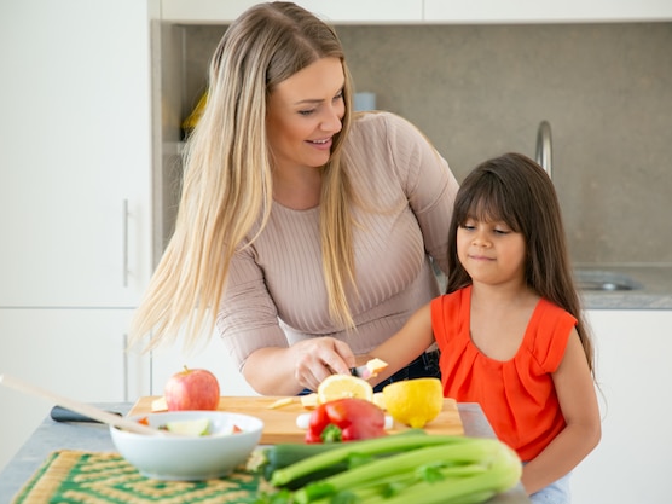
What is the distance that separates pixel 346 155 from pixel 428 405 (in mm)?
762

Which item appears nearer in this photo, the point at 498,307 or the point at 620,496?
the point at 498,307

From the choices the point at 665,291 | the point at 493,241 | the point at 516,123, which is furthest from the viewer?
the point at 516,123

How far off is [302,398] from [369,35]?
217cm

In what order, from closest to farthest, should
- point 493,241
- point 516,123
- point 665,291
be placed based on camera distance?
point 493,241 < point 665,291 < point 516,123

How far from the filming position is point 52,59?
3.00m

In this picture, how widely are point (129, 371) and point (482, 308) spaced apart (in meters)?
1.40

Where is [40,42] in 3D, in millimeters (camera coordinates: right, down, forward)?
(-786, -556, 2995)

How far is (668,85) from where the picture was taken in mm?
3488

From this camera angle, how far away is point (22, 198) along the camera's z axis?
3.03m

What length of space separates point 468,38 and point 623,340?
3.70 feet

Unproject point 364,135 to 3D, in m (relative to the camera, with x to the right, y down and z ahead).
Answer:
(0.05, -0.21, 2.08)

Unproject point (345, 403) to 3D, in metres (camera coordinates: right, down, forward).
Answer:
(0.01, 0.17, 1.28)

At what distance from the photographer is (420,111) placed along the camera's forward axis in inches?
140

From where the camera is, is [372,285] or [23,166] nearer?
[372,285]

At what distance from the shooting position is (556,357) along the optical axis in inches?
71.9

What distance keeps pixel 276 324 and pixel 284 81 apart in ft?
1.43

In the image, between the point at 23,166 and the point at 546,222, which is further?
the point at 23,166

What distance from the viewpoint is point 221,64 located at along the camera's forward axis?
194 centimetres

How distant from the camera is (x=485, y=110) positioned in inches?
140

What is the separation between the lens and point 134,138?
3.01 metres

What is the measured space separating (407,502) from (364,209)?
1.06m

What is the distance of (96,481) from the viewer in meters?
1.22
